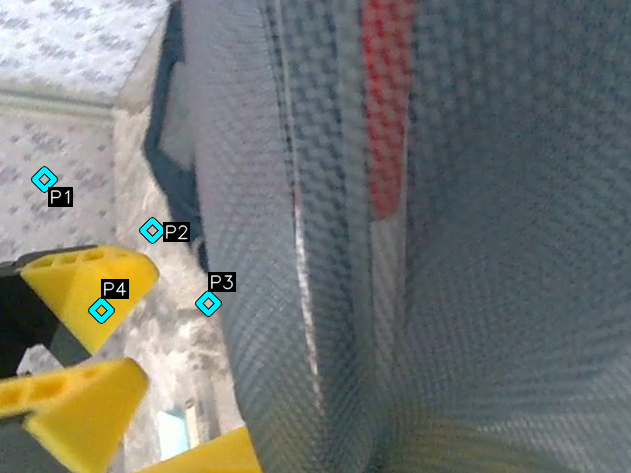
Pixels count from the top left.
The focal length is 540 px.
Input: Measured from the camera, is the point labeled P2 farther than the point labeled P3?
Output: Yes
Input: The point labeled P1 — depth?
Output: About 88.0 cm
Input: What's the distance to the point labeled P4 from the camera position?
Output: About 24.9 cm
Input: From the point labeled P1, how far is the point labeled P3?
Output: About 49.5 cm
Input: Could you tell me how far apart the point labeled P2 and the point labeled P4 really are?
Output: About 47.0 cm
